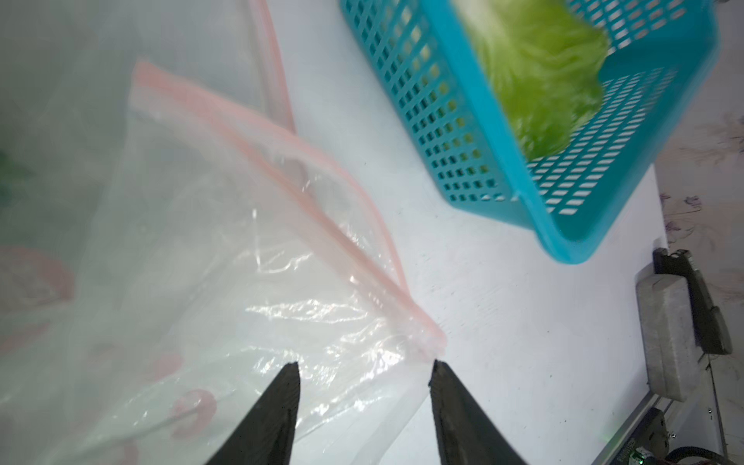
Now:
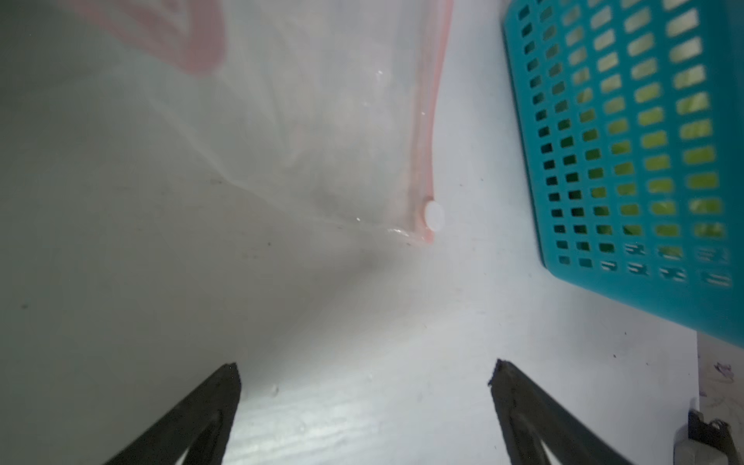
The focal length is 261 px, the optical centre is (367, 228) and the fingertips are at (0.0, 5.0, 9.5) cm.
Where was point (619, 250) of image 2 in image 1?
[483, 186]
